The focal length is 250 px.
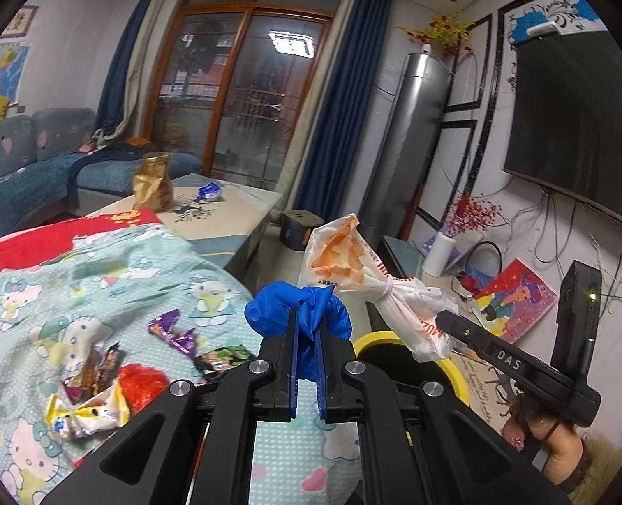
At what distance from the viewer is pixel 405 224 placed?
76.61 inches

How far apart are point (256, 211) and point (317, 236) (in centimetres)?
109.0

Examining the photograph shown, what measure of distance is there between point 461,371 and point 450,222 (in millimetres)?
749

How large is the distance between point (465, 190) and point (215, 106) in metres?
2.206

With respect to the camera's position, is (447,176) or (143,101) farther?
(143,101)

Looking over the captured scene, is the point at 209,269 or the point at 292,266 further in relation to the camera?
the point at 292,266

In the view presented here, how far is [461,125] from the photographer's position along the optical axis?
1365 mm

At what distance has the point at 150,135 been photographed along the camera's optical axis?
6.894ft

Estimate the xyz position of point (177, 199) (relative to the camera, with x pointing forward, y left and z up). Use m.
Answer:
(1.132, 0.672, 0.272)

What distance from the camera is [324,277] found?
0.202 meters

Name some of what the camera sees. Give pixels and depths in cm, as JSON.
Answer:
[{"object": "Hello Kitty cloth", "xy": [103, 281], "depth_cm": 29.4}, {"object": "crumpled blue plastic bag", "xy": [277, 307], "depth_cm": 11.7}, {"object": "red wad", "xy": [144, 382], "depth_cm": 18.1}, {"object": "white bag", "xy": [362, 273], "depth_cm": 21.4}]

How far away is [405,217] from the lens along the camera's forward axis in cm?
191.6

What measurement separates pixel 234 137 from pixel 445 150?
6.237ft

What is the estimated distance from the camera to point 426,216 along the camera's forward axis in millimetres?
1731

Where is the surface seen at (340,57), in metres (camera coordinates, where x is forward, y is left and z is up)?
(1.565, -0.241, 1.554)

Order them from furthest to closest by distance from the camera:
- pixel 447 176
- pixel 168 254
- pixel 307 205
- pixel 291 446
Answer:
pixel 307 205 → pixel 447 176 → pixel 168 254 → pixel 291 446

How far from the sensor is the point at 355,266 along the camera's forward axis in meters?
0.213

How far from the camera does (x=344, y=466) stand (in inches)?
7.54
